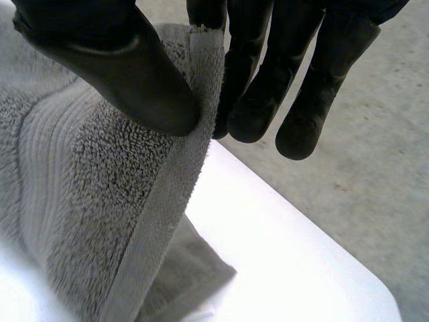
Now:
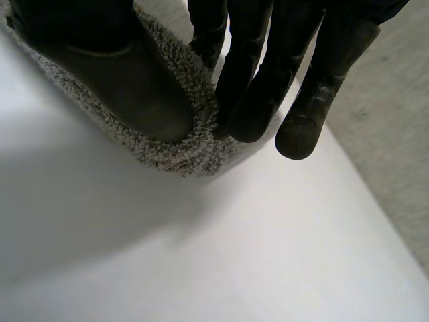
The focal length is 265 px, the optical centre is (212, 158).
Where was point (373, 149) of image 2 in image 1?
[282, 169]
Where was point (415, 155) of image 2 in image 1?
[313, 164]
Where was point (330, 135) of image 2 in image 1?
[244, 167]
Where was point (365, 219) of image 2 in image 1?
[289, 233]
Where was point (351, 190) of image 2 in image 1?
[270, 212]
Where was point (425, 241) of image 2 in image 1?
[348, 233]
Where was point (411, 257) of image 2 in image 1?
[343, 251]
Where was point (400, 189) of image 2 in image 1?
[314, 195]
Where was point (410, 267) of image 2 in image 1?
[342, 261]
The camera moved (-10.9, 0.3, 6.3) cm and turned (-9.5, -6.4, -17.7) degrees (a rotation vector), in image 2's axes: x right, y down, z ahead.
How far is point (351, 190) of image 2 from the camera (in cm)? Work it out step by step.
Match in image 1: (270, 212)
Lens distortion: small
Corrected for the turn = (270, 212) rotated by (9.5, 6.4, 17.7) degrees = (287, 188)
Shift in x = 287 − 351 = -64 px
Pixels from centre = 287 − 212 = 75 px
Depth = (focal length × move right − pixels from centre × move ahead) ÷ shift = (265 × (-10.9) − 75 × 6.3) ÷ (-64) = (-2888.5 − 472.5) ÷ (-64) = -3361 ÷ (-64) = 52.5 cm
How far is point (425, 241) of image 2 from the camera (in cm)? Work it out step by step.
Match in image 1: (348, 233)
Lens distortion: small
Corrected for the turn = (348, 233) rotated by (9.5, 6.4, 17.7) degrees = (356, 233)
Shift in x = 356 − 425 = -69 px
Pixels from centre = 356 − 212 = 144 px
Depth = (focal length × move right − pixels from centre × move ahead) ÷ shift = (265 × (-10.9) − 144 × 6.3) ÷ (-69) = (-2888.5 − 907.2) ÷ (-69) = -3795.7 ÷ (-69) = 55.0 cm
